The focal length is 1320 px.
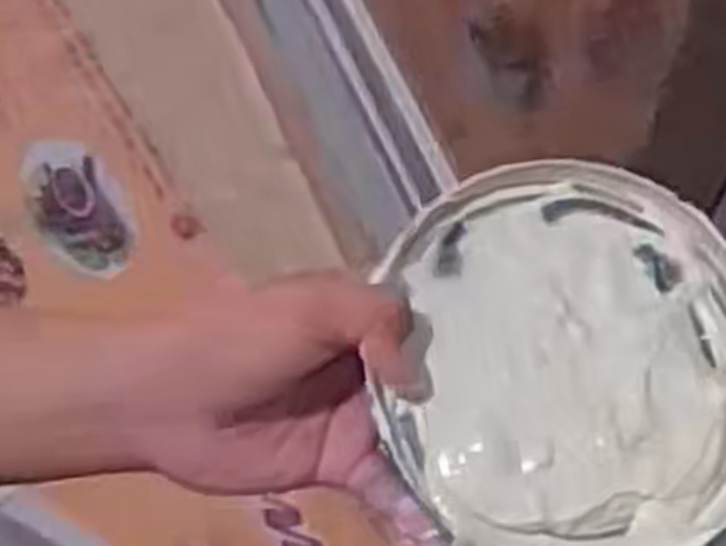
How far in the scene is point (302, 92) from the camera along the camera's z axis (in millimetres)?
1669

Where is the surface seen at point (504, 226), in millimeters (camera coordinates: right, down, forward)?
(53, -18, 497)

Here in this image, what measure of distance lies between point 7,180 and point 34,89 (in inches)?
5.26

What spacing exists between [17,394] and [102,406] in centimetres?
3.4

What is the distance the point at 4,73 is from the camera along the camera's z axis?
1744 millimetres

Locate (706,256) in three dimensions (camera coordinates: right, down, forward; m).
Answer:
(0.131, -0.006, 0.505)

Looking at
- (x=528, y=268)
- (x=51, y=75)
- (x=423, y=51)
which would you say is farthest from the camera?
(x=423, y=51)

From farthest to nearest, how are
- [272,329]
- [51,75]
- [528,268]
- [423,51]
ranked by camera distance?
[423,51]
[51,75]
[528,268]
[272,329]

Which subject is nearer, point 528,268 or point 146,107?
point 528,268

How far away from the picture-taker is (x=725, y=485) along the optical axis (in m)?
0.476

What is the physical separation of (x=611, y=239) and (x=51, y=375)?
0.213m

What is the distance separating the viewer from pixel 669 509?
0.471m

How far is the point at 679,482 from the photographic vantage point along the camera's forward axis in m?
0.470

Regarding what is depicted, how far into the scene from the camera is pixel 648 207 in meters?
0.503

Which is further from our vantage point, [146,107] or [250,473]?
[146,107]

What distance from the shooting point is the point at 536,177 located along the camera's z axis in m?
0.500

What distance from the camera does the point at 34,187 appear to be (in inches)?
66.28

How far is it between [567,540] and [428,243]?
0.118m

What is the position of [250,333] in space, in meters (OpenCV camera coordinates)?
(-0.038, 0.020, 0.447)

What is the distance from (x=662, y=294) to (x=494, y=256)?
2.56 inches

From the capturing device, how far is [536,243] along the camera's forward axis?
499 mm

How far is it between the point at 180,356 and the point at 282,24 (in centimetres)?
125.3
